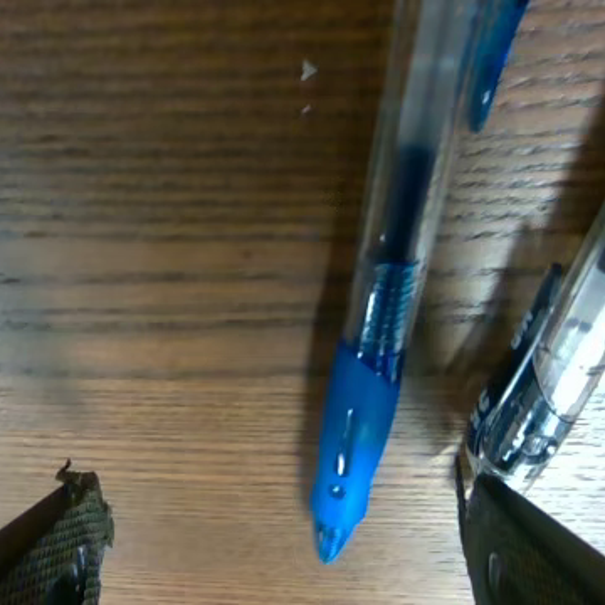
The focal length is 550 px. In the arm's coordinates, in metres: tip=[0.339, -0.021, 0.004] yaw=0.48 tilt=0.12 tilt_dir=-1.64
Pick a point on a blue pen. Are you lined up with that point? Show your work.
Blue pen: pixel (454, 34)
Where the gripper would land: (291, 441)
Error right in the picture ≈ 0.020 m
Error up in the picture ≈ 0.073 m
Picture right, in the arm's axes = (cos(yaw), sin(yaw)) = (cos(0.48), sin(0.48)) = (0.887, 0.462)
Picture up, in the arm's axes = (-sin(yaw), cos(yaw)) = (-0.462, 0.887)
Move = error right * picture right + error up * picture up = 0.020 * (0.887, 0.462) + 0.073 * (-0.462, 0.887) = (-0.016, 0.074) m
New position = tip + move = (0.339, -0.021) + (-0.016, 0.074) = (0.323, 0.053) m
Length of the move = sqrt((-0.016)^2 + 0.074^2) = 0.076 m
Lined up (within 0.02 m)? 0.076 >= 0.02, so no
